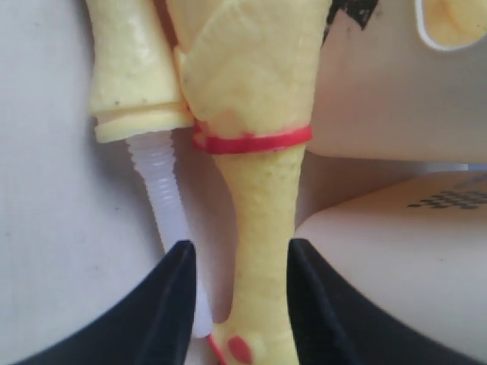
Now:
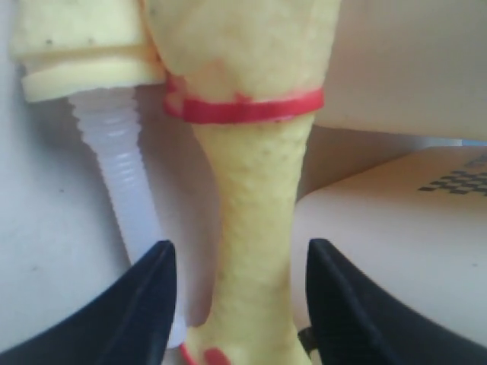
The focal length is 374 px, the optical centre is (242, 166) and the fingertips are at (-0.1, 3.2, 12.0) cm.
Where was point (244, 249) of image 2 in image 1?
[256, 251]
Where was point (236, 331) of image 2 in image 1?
[253, 320]
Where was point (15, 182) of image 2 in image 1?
[85, 201]
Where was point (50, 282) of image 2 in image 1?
[106, 279]
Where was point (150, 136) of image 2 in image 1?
[183, 167]
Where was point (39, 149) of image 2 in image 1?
[103, 177]
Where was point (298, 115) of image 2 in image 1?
[291, 145]
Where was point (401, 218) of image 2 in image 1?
[388, 228]
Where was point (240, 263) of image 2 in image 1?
[253, 262]
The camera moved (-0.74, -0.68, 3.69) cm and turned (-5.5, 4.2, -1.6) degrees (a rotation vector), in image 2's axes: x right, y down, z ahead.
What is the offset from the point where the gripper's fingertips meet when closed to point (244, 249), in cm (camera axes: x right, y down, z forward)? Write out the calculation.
In image 1: (256, 251)
Lens distortion: small
Without the rotation = (256, 251) rotated by (5.5, -4.2, 1.6) degrees = (227, 214)
Parallax in y = 214 - 249 = -35 px
Pixels from centre = 214 - 166 = 48 px
Depth = (focal length * move down - pixels from centre * move ahead) / parallax = (374 * (-0.68) - 48 * 3.69) / (-35) = (-254.32 - 177.12) / (-35) = -431.44 / (-35) = 12.3 cm
Right of the camera = (x - centre x) * depth / focal length = (244 - 242) * 12.3 / 374 = 0.1 cm
Down from the camera = (y - centre y) * depth / focal length = (249 - 166) * 12.3 / 374 = 2.7 cm
From the fingertips = (right, down, depth) - fingertips = (0.1, 2.7, 12.3) - (-0.1, 3.2, 12.0) = (0.2, -0.5, 0.3) cm
Between the fingers? yes
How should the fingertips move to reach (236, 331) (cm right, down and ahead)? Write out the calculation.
In image 1: (253, 320)
Lens distortion: small
Without the rotation = (253, 320) rotated by (5.5, -4.2, 1.6) degrees = (222, 279)
Parallax in y = 279 - 331 = -52 px
Pixels from centre = 279 - 166 = 113 px
Depth = (focal length * move down - pixels from centre * move ahead) / parallax = (374 * (-0.68) - 113 * 3.69) / (-52) = (-254.32 - 416.97) / (-52) = -671.29 / (-52) = 12.9 cm
Right of the camera = (x - centre x) * depth / focal length = (236 - 242) * 12.9 / 374 = -0.2 cm
Down from the camera = (y - centre y) * depth / focal length = (331 - 166) * 12.9 / 374 = 5.7 cm
From the fingertips = (right, down, depth) - fingertips = (-0.2, 5.7, 12.9) - (-0.1, 3.2, 12.0) = (-0.1, 2.5, 0.9) cm
Between the fingers? no
